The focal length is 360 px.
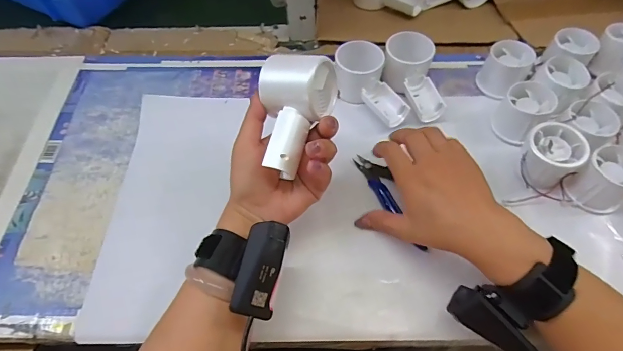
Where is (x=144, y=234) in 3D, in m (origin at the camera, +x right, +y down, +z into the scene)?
(-0.173, 0.061, 0.375)

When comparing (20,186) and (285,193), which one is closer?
(285,193)

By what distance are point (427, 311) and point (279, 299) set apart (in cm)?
13.9

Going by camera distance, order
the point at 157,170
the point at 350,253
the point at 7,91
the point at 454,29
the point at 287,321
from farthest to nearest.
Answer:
the point at 454,29 > the point at 7,91 > the point at 157,170 > the point at 350,253 > the point at 287,321

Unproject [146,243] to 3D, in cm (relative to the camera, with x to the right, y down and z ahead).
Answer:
(-17.0, 7.0, 37.3)

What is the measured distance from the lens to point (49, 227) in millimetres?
389

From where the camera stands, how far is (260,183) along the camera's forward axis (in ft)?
1.060

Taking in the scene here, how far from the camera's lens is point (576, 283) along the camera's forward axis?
27.4 cm

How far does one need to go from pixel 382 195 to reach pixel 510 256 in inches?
5.57

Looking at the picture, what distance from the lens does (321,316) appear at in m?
0.341

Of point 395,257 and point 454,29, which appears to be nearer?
point 395,257

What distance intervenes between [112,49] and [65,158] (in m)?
0.195

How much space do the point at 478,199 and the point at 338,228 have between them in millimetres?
140

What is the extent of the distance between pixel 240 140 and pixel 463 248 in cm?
21.3

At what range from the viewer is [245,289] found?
26.8 centimetres

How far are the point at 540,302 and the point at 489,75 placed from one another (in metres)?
0.294

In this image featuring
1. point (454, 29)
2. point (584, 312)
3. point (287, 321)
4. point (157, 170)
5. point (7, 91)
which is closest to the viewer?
point (584, 312)

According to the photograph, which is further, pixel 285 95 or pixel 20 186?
pixel 20 186

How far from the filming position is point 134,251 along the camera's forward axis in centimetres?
36.5

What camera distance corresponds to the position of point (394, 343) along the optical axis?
33.4cm

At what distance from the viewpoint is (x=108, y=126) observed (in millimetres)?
459

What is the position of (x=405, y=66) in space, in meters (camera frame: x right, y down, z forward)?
(0.117, -0.136, 0.452)

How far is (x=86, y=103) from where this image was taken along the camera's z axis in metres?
0.479
